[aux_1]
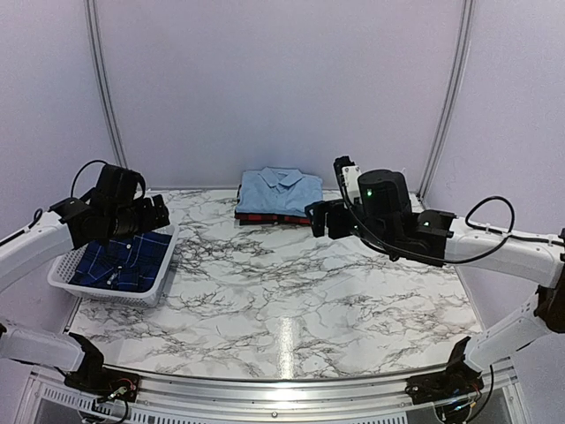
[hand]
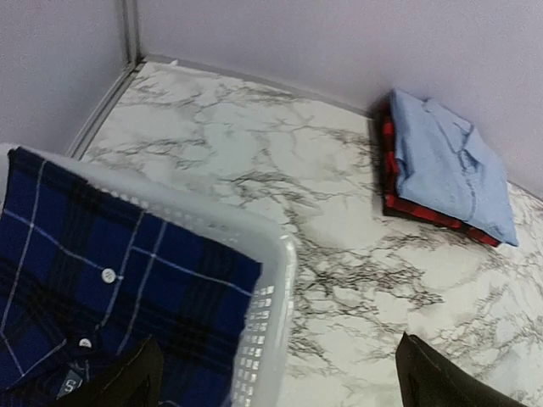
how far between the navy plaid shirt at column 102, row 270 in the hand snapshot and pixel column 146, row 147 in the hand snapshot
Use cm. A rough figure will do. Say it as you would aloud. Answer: Twenty-one centimetres
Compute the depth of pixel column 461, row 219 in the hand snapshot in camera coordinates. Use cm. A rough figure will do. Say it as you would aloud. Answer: Thirty-five centimetres
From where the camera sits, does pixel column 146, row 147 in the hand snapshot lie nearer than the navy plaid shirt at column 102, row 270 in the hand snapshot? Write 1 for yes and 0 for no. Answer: 0
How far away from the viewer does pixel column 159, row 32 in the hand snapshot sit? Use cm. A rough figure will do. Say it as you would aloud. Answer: Forty-two centimetres
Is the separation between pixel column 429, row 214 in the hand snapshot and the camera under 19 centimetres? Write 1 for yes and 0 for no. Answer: 0
